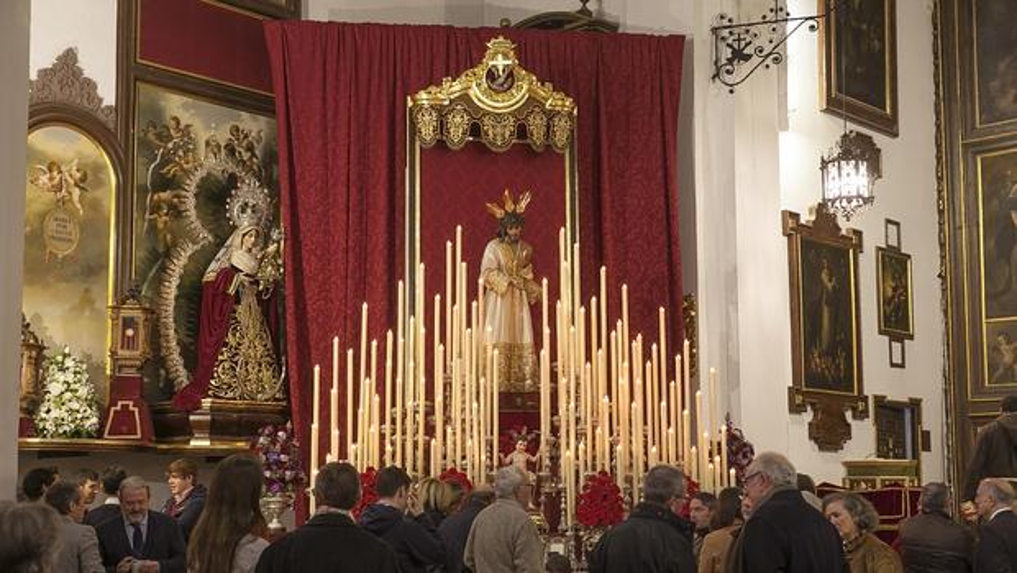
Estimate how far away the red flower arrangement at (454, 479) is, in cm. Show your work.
Opposite edges: (441, 472), (473, 488)
True size: about 27.1 cm
Size in pixels = sqrt((473 - 441)^2 + (488 - 472)^2) = 36 px
Focal length: about 1620 px
Depth = focal length * true size / size in pixels = 1620 * 27.1 / 36 = 1219.5 cm
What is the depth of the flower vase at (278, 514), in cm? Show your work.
Opposite edges: (276, 493), (276, 530)
True size: about 31.5 cm
Size in pixels = 530 - 493 = 37 px
Depth = focal length * true size / size in pixels = 1620 * 31.5 / 37 = 1379.2 cm
